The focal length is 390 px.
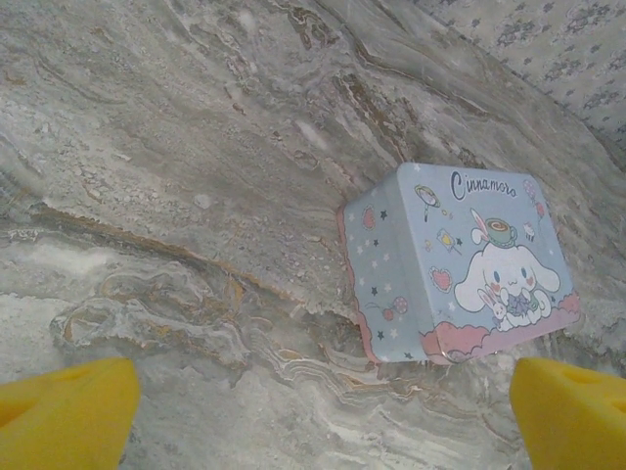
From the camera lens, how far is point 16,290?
0.608 feet

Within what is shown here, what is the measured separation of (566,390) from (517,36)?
0.599 m

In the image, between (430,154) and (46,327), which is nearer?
(46,327)

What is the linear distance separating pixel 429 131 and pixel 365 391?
27.2 centimetres

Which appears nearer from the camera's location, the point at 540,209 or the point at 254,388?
the point at 254,388

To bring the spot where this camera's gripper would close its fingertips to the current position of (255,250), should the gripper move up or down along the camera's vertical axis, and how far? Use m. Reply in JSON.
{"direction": "up", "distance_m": 0.025}

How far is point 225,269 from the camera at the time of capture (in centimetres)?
24.4

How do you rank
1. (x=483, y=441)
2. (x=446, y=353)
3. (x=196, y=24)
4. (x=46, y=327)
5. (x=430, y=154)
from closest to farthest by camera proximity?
(x=46, y=327) < (x=446, y=353) < (x=196, y=24) < (x=483, y=441) < (x=430, y=154)

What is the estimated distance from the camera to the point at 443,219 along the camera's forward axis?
252 mm

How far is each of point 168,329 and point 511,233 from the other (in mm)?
248

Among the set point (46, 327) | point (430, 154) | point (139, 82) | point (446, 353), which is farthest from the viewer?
point (430, 154)

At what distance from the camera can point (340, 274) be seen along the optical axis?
29.0 centimetres

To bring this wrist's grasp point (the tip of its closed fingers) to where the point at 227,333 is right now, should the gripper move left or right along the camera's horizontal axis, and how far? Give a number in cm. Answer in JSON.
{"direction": "left", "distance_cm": 5.6}

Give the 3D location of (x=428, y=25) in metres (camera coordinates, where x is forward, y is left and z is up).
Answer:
(0.476, -0.139, 0.262)

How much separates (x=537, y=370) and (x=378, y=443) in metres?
0.213

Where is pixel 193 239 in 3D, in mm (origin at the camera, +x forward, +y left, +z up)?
(239, 78, -2)

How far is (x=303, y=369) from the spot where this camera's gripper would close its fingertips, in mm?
167

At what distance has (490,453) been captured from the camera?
1.027 feet

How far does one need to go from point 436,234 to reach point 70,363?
216 millimetres

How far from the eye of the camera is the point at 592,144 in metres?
0.646

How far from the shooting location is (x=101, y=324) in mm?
200

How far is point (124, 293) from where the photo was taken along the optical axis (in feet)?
0.689

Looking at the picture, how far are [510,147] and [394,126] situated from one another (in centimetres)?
20.3

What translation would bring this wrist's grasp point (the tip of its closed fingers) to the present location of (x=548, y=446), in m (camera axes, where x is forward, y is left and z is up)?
(-0.014, -0.047, -0.009)

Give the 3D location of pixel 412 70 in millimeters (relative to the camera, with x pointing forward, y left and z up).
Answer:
(425, -105, 184)

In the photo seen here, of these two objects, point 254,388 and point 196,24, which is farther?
point 196,24

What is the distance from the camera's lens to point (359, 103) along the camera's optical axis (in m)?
0.361
